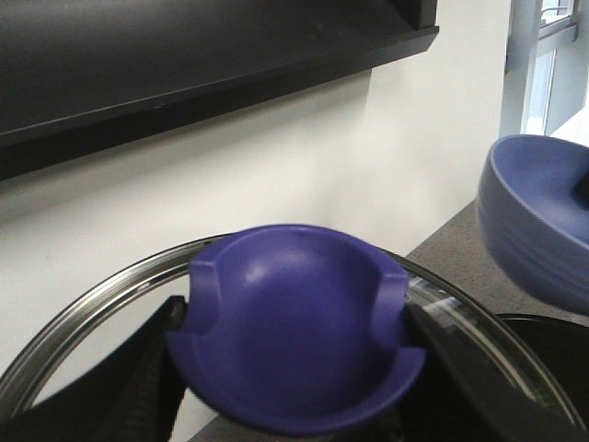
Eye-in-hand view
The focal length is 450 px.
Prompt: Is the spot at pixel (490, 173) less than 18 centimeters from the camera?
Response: no

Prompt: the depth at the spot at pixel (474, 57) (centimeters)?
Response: Somewhere near 69.2 centimeters.

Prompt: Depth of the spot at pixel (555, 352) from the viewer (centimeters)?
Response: Its depth is about 35.6 centimeters.

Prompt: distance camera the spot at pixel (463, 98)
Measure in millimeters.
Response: About 700 millimeters from the camera.

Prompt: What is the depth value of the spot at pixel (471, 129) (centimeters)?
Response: The spot at pixel (471, 129) sits about 75.2 centimeters away.

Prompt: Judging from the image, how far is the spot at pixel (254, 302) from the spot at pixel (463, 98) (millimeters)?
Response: approx 667 millimeters

